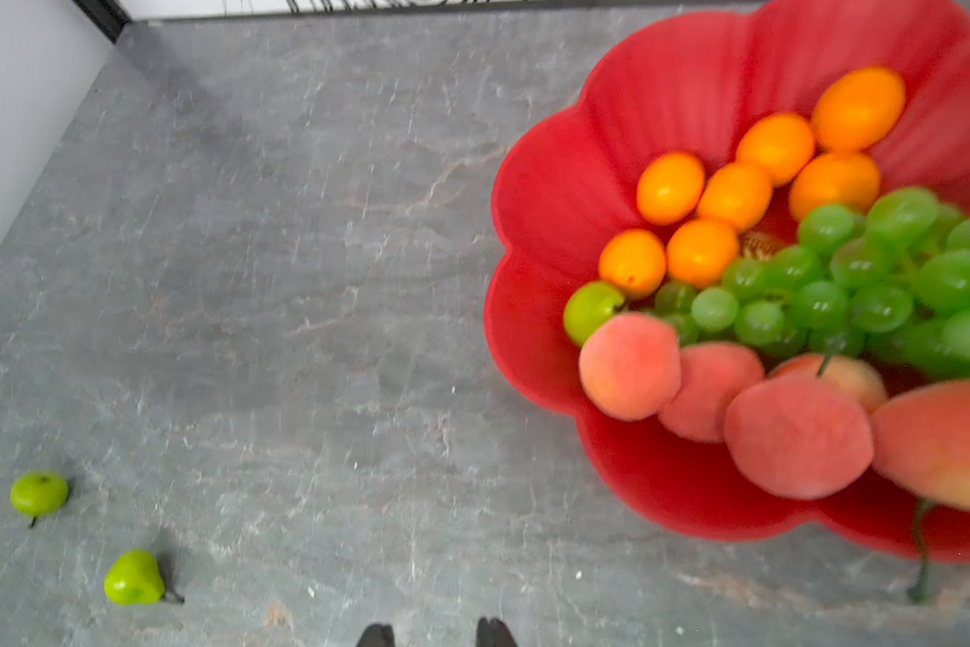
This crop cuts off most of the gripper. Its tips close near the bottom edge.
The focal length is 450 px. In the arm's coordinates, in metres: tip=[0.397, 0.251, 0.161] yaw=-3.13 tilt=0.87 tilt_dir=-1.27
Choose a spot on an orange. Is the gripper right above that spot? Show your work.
Orange: at (669, 187)
Where the gripper would land: (523, 596)
Offset right in the image: about 0.096 m
Offset up in the image: about 0.188 m
Image right, in the arm's axes = (cos(yaw), sin(yaw)) = (cos(-3.13), sin(-3.13)) = (-1.000, -0.012)
Image up, in the arm's axes = (-sin(yaw), cos(yaw)) = (0.012, -1.000)
Move = offset right * image right + offset up * image up = 0.096 * (-1.000, -0.012) + 0.188 * (0.012, -1.000) = (-0.094, -0.189) m
New position = tip + move = (0.397, 0.251) + (-0.094, -0.189) = (0.303, 0.062) m
Distance to move = sqrt((-0.094)^2 + (-0.189)^2) = 0.211 m
Lined up (within 0.02 m)? 0.211 >= 0.02, so no
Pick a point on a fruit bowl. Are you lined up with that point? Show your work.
Fruit bowl: at (904, 35)
Where the gripper would land: (523, 596)
Offset right in the image: about 0.196 m
Offset up in the image: about 0.223 m
Image right, in the arm's axes = (cos(yaw), sin(yaw)) = (cos(-3.13), sin(-3.13)) = (-1.000, -0.012)
Image up, in the arm's axes = (-sin(yaw), cos(yaw)) = (0.012, -1.000)
Move = offset right * image right + offset up * image up = 0.196 * (-1.000, -0.012) + 0.223 * (0.012, -1.000) = (-0.193, -0.225) m
New position = tip + move = (0.397, 0.251) + (-0.193, -0.225) = (0.204, 0.026) m
Distance to move = sqrt((-0.193)^2 + (-0.225)^2) = 0.296 m
Lined up (within 0.02 m)? 0.296 >= 0.02, so no
